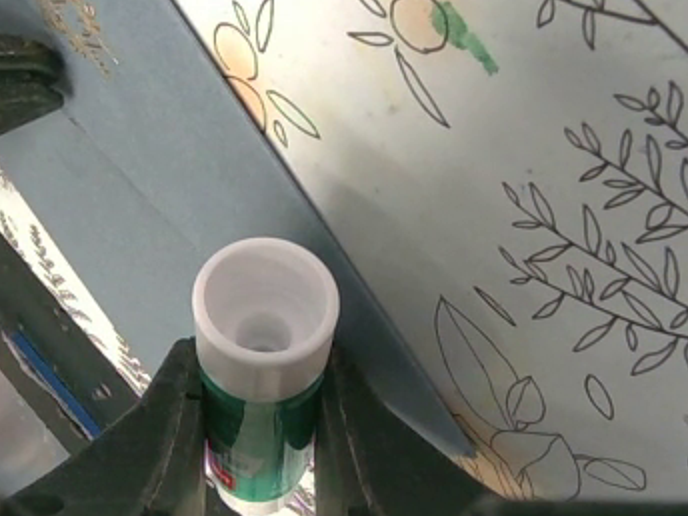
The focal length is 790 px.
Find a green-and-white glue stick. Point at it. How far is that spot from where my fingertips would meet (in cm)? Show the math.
Where the fingertips would meet: pixel (269, 356), depth: about 14.9 cm
Green-and-white glue stick: pixel (265, 297), depth: about 11.2 cm
Forward = object depth - fingertip depth = 11.2 - 14.9 = -3.7 cm
Right of the fingertips: about 0.0 cm
Down from the fingertips: about -1.3 cm
Straight-line distance = sqrt(forward^2 + right^2 + down^2) = sqrt((-3.7)^2 + 0.0^2 + (-1.3)^2) = 3.9 cm
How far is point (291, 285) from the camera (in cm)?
11.0
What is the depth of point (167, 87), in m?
0.141
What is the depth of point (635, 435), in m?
0.109
